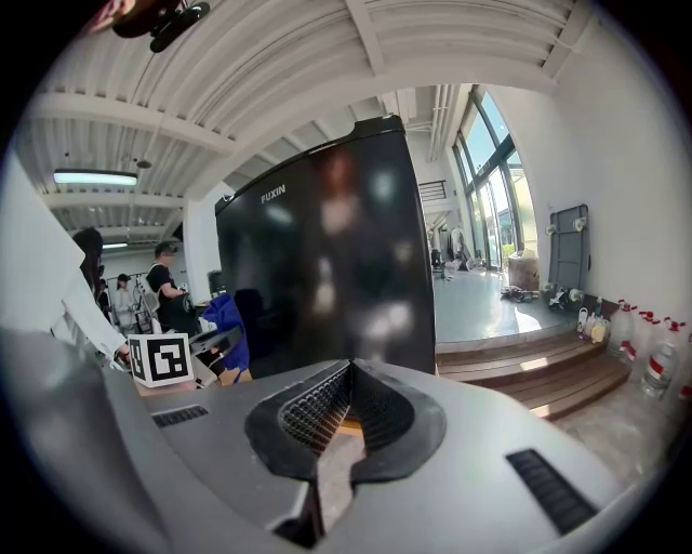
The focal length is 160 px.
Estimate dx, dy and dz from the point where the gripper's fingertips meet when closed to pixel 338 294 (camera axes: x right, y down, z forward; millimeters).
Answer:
(-9, -31, 119)

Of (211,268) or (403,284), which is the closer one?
(403,284)

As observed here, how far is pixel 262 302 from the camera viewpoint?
27.4 cm

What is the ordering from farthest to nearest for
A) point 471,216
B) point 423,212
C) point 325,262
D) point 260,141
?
point 471,216
point 260,141
point 325,262
point 423,212

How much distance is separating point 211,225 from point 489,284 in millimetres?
5748

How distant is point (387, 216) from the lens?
0.619ft

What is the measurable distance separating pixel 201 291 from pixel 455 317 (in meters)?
4.04

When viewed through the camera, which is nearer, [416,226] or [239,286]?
[416,226]

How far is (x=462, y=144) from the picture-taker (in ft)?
12.46

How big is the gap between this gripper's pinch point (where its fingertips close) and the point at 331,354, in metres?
0.16

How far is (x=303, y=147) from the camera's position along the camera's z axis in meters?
5.37

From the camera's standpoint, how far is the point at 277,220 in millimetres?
229

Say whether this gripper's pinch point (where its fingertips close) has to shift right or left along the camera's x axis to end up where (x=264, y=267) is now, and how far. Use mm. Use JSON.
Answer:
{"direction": "left", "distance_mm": 138}

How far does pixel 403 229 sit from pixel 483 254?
18.903ft

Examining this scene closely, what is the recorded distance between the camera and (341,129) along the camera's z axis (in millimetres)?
4721

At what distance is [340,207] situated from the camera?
200 millimetres

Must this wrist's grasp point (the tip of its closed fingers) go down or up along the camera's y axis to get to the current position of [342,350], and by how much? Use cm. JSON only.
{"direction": "down", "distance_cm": 5.7}

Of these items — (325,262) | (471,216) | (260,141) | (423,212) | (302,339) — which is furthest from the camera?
(471,216)

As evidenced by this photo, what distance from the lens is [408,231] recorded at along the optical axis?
186mm

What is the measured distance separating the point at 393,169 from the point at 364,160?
0.123 ft

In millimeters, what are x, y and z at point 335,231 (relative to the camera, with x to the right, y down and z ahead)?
(-19, -62, 208)

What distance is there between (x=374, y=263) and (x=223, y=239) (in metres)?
0.32

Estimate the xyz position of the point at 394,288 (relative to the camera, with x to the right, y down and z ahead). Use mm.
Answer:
(55, 12, 204)

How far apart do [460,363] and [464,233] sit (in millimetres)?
5154

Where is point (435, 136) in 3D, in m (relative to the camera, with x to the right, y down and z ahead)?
(2.921, -4.917, 4.248)

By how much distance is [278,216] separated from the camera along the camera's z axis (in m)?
0.23

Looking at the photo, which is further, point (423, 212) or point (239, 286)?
point (239, 286)
